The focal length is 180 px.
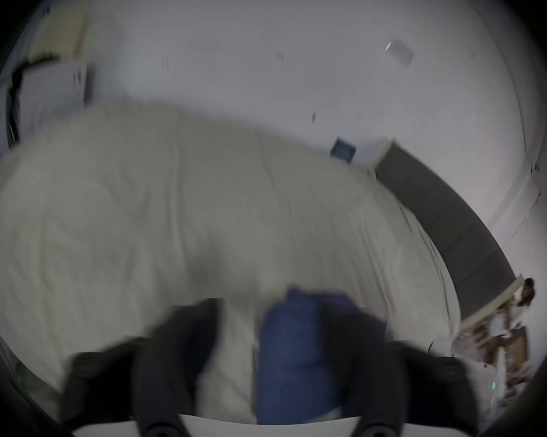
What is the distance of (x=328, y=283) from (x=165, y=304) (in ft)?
0.886

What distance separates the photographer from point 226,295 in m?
0.221

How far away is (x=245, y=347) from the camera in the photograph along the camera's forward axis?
180 mm

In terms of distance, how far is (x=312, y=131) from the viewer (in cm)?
105.7

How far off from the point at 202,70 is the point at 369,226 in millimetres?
1145

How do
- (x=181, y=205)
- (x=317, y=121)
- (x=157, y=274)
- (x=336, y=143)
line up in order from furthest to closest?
(x=336, y=143)
(x=317, y=121)
(x=181, y=205)
(x=157, y=274)

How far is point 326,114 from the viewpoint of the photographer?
0.981m

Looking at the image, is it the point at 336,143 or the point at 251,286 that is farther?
the point at 336,143

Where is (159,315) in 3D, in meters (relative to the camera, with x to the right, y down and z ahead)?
(-0.134, 0.115, 0.163)

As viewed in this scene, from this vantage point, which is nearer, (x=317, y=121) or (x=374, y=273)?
(x=374, y=273)

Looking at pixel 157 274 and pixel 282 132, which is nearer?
pixel 157 274

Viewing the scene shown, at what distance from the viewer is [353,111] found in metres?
0.961

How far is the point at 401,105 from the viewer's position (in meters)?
0.890

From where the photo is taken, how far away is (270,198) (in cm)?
41.5

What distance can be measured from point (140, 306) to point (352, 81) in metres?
1.326

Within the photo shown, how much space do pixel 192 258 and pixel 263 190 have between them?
0.809 feet

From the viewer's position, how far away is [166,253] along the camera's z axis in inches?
8.73

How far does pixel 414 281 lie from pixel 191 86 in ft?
4.567

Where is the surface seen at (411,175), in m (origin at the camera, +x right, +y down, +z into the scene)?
(0.810, -0.254, 0.834)

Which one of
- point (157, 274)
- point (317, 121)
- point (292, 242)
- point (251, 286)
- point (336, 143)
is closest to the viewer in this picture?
point (157, 274)

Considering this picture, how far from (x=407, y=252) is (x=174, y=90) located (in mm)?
1424

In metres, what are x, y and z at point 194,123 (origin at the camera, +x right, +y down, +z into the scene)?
(-0.313, -0.383, 0.608)

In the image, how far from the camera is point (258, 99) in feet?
2.954
